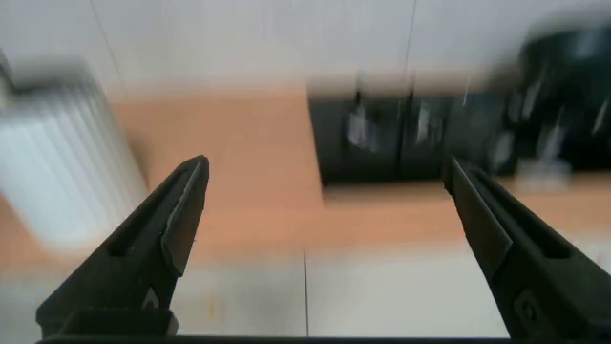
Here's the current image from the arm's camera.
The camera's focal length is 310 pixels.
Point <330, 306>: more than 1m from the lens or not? no
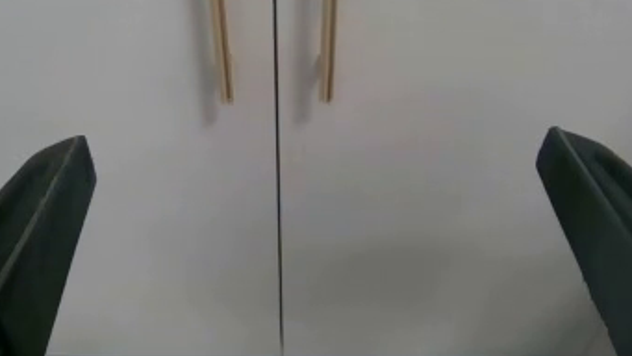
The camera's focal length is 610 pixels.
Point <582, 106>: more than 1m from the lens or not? no
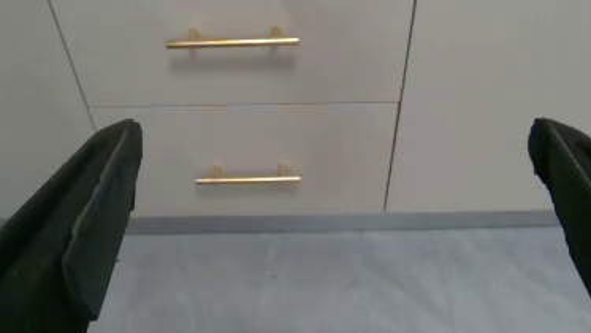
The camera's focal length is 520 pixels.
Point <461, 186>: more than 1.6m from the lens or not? no
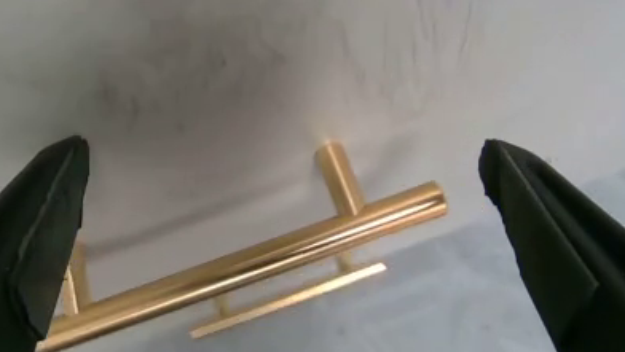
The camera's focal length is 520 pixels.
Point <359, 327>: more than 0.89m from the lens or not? no
